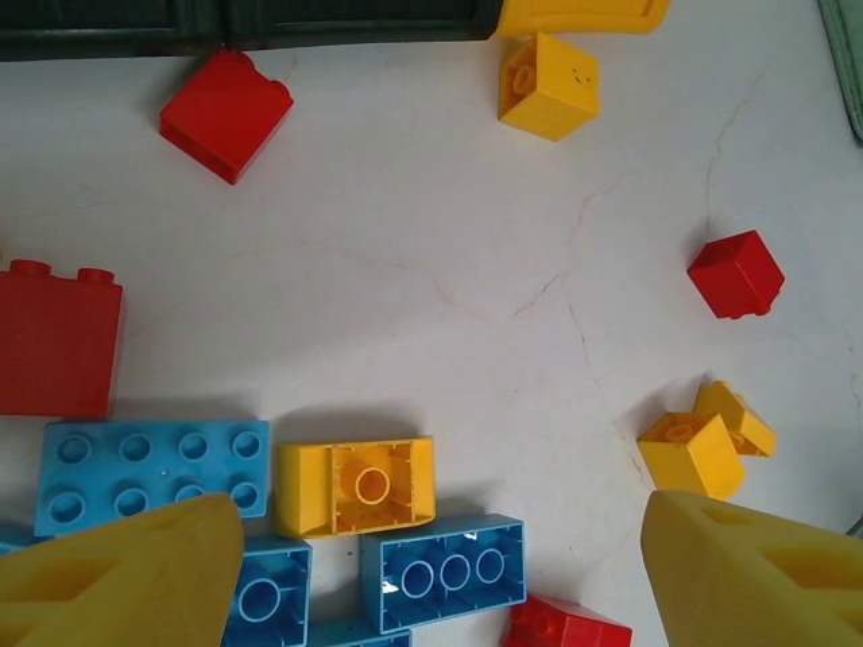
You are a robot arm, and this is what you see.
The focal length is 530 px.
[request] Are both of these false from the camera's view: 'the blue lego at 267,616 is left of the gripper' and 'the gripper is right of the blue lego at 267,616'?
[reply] no
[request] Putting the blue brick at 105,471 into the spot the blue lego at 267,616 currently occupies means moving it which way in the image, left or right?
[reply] right
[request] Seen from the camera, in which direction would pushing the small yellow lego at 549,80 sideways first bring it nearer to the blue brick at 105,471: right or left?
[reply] left
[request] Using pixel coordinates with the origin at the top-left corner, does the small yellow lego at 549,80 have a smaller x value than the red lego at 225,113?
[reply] no
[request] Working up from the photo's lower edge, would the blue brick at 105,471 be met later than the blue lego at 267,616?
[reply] yes
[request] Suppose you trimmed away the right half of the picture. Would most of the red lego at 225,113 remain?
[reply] yes
